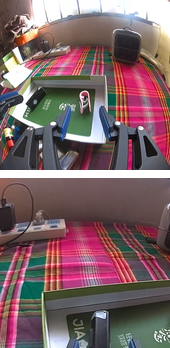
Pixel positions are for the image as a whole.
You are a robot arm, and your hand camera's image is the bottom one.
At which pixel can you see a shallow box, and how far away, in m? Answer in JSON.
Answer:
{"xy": [116, 290], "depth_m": 0.219}

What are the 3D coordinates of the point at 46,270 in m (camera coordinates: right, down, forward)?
(-0.068, 0.012, 0.288)

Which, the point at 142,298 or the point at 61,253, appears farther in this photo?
the point at 61,253

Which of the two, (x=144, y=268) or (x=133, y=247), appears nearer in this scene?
(x=144, y=268)

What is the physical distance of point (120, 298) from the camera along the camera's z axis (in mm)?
227

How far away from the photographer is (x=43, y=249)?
35.6 cm

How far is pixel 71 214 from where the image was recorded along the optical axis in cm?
54.5

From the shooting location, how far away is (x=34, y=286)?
253 mm

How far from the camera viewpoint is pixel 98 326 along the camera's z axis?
16.5 centimetres

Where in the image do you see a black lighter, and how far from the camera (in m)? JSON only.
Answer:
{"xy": [101, 341], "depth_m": 0.150}

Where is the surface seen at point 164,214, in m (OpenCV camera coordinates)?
(0.188, -0.128, 0.359)

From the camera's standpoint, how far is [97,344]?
147 millimetres

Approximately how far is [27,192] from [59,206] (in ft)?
0.404

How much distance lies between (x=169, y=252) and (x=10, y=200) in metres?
0.534

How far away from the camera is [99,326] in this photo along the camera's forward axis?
0.164 m

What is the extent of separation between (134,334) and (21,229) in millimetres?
350

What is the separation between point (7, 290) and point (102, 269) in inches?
6.76

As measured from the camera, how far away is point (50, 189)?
0.501m
